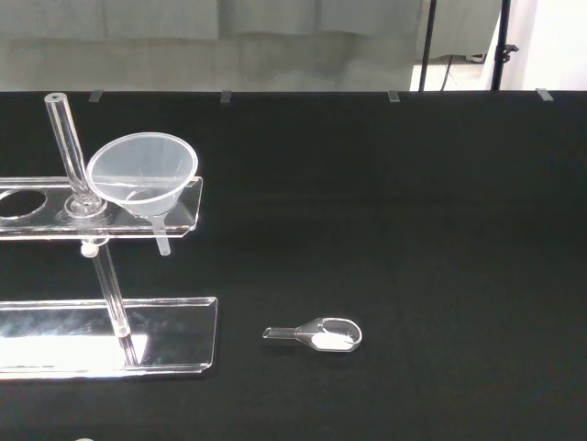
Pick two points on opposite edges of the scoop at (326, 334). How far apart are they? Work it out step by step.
True span ≈ 10.5 cm
Opposite edges: (265, 330), (361, 337)
Span in the image = √((361 - 265)² + (337 - 330)²) = 96 px
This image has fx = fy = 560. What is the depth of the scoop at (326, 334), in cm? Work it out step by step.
Distance = focal length · true span / span in the image = 560 · 10.5 / 96 = 61.2 cm
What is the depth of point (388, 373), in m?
0.584
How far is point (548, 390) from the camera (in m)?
0.574
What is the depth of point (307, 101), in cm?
102.7
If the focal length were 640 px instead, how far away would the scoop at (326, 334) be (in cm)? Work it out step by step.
Distance = focal length · true span / span in the image = 640 · 10.5 / 96 = 70.0 cm
